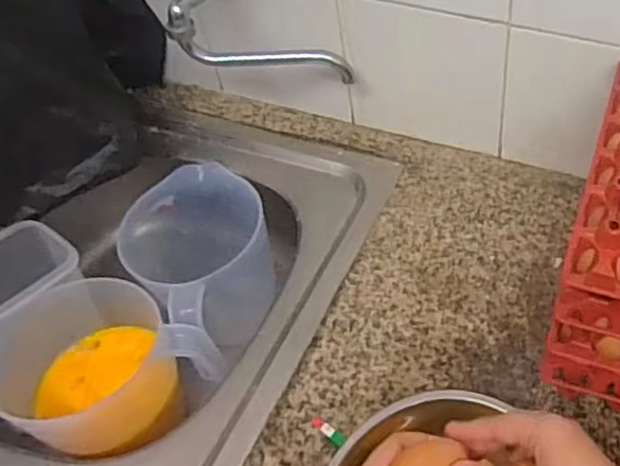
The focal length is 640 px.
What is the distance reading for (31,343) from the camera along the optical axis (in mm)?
738

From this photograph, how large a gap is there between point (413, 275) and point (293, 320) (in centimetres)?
13.4

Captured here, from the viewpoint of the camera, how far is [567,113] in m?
0.718

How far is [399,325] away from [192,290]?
0.215 meters

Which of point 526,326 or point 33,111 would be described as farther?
point 33,111

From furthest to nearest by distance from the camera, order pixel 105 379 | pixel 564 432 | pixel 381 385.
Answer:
1. pixel 105 379
2. pixel 381 385
3. pixel 564 432

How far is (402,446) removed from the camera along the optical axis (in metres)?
0.442

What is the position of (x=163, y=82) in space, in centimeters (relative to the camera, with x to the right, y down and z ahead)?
(-19.8, -22.0, 98.2)

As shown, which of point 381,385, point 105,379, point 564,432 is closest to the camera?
point 564,432

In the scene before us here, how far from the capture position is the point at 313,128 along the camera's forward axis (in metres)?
0.875

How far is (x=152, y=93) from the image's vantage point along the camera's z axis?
968mm

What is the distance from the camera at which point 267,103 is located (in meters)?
0.917

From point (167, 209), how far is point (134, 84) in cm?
22.0

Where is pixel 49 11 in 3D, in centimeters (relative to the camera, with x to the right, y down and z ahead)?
(-27.3, -24.6, 76.9)

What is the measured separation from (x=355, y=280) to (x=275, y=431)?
0.568 ft

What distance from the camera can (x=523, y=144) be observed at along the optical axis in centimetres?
75.9

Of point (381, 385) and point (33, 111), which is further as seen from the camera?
point (33, 111)

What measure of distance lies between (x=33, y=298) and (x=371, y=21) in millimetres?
454

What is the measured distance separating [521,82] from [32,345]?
59.5 centimetres

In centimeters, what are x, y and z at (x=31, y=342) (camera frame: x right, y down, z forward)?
(-26.4, 10.4, 73.8)

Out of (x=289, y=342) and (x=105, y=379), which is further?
(x=105, y=379)

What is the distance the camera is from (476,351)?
0.630m

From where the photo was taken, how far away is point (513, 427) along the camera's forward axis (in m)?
0.407
